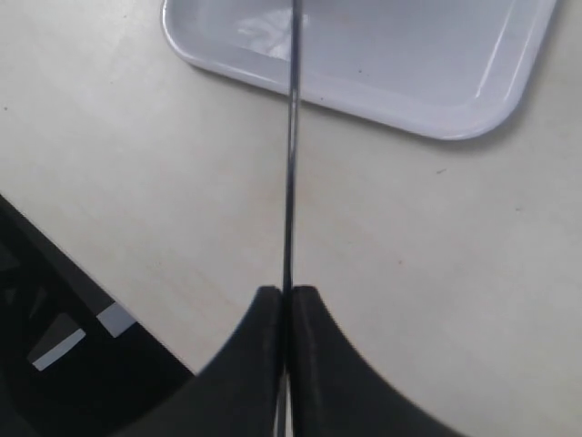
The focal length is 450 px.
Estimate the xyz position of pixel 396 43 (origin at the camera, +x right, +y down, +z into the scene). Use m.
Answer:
(0.054, -0.079, 0.228)

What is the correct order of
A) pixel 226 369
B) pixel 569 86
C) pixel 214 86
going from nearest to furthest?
pixel 226 369 < pixel 569 86 < pixel 214 86

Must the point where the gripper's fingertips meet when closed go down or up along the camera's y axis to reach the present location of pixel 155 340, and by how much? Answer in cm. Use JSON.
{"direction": "down", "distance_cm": 4.4}

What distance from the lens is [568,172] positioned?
8.15 inches

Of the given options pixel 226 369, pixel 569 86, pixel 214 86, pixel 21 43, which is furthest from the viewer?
pixel 21 43

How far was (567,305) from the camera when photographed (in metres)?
0.201

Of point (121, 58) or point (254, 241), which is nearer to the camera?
point (254, 241)

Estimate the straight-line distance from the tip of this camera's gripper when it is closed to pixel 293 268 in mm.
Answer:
108

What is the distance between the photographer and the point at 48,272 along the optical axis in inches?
13.77

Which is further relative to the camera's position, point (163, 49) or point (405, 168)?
point (163, 49)

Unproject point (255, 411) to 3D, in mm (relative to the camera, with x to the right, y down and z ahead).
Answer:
(-5, 30, 64)

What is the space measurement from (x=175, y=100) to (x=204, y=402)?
21.0 cm

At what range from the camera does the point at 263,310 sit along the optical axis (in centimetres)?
10.0

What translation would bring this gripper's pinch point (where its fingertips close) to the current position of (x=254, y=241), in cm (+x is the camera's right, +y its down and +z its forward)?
(-1.8, -1.0, 11.3)

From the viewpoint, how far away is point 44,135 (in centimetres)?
26.7

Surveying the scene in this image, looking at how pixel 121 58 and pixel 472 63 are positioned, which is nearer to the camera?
pixel 472 63

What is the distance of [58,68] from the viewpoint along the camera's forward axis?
0.270 metres

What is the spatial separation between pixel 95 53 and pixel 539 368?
0.931 feet

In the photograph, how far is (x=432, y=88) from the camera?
22.2 cm

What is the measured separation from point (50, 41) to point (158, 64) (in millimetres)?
74

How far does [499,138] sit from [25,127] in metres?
0.264

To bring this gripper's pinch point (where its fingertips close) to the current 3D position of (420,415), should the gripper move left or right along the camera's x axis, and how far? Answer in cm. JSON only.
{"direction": "right", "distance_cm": 1.9}

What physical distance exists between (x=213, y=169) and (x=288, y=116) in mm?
50

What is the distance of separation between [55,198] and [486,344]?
9.48 inches

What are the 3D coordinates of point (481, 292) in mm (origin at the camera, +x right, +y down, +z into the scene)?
(89, 43, 209)

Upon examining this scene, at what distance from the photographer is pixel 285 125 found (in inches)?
9.32

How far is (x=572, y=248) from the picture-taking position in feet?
0.667
